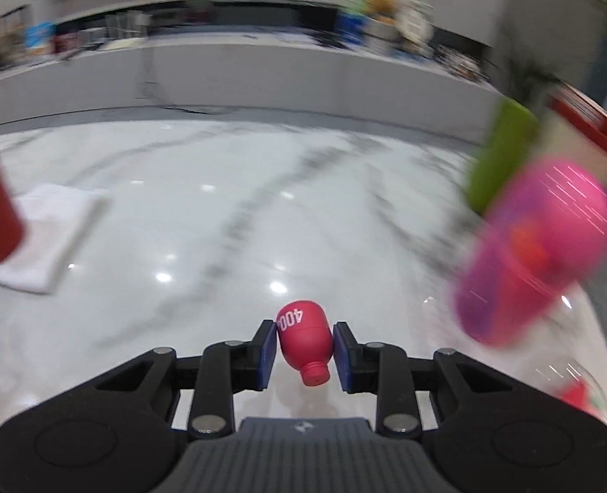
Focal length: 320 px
- Need the camera-distance difference: the point at 143,190 minus the point at 164,262.
- 60mm
- What's the camera's distance to the point at 428,148?
- 450mm
- Distance from the point at 428,148 to the point at 43,381?
- 531mm
- Depth-wise, which is further back, the point at 424,54 or the point at 526,455?
- the point at 424,54
- Of the point at 43,381 and the point at 133,101, which sits deeper in the scene?
- the point at 133,101
- What distance separates the point at 526,455 from the point at 143,190?
- 364mm
- Judging from the image, how far is the point at 133,101 from the point at 164,262?
- 1446mm
